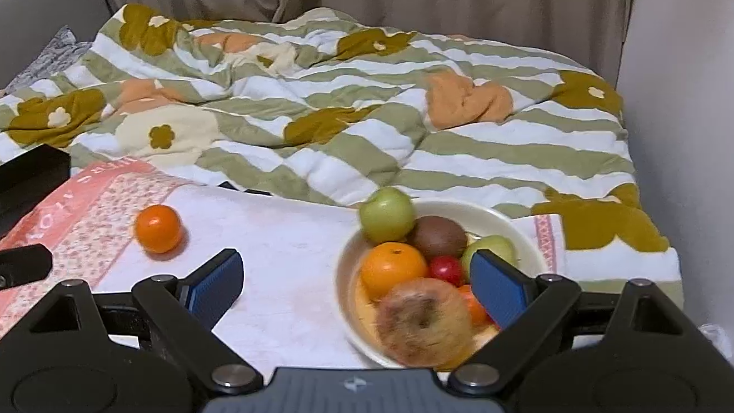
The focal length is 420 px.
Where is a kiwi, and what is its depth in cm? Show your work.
Pixel: (435, 235)
Endpoints: (408, 238), (467, 238)
Apparent size = 467 - 408 = 59 px
Real size ≈ 5.5 cm
Distance = focal length * real size / apparent size = 420 * 5.5 / 59 = 39.2 cm
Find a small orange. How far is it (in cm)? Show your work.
Pixel: (392, 262)
Endpoints: (362, 281), (419, 251)
Apparent size = sqrt((419 - 362)^2 + (281 - 251)^2) = 64 px
Real size ≈ 5.5 cm
Distance = focal length * real size / apparent size = 420 * 5.5 / 64 = 36.1 cm
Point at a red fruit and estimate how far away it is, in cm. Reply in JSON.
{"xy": [442, 267], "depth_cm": 34.2}
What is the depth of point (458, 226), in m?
0.381
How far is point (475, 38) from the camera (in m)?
1.310
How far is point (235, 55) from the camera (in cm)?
115.3
